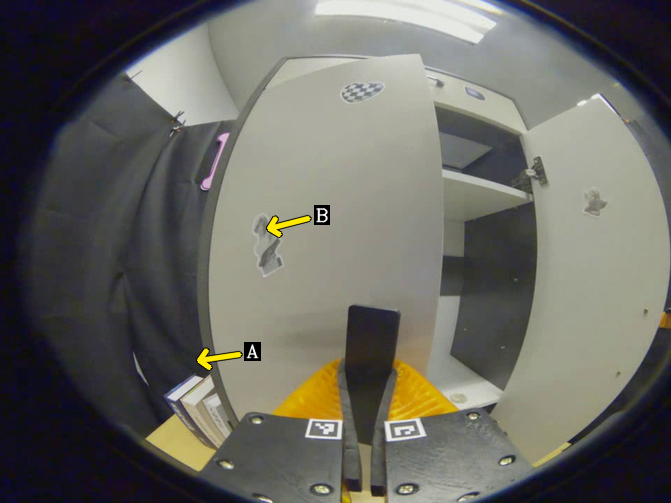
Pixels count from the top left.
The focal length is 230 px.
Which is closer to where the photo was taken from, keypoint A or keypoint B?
keypoint B
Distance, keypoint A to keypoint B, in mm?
about 859 mm
